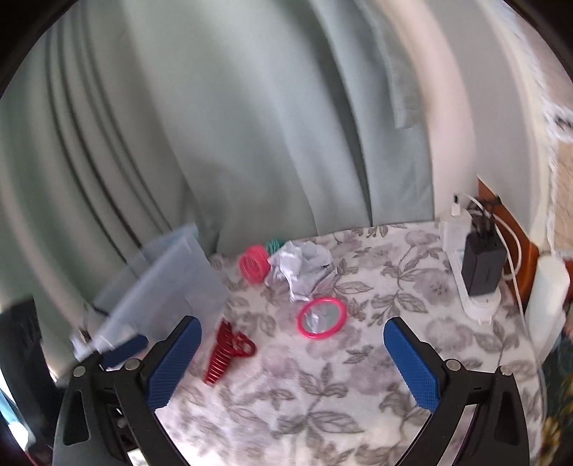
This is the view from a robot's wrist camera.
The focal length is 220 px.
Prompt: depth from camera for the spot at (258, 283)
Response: ~42.8 cm

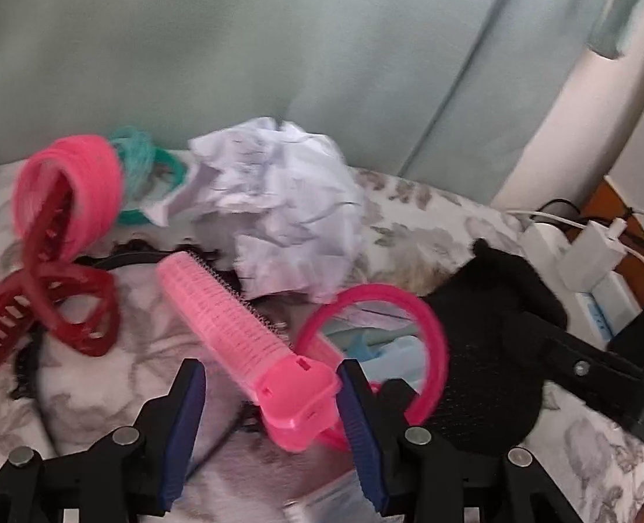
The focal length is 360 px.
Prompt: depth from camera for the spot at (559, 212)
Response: ~36.3 cm

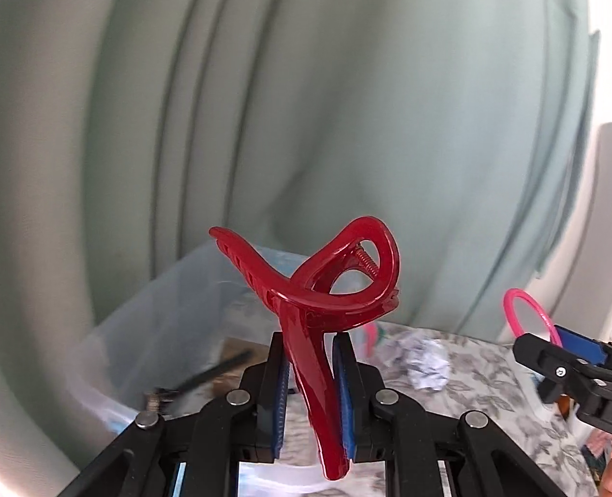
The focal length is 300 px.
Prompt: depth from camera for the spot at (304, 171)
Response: ~47.1 cm

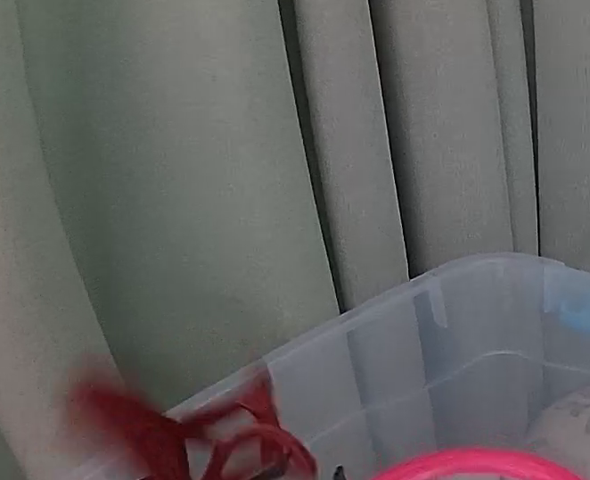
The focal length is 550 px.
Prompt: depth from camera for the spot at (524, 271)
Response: ~28.5 cm

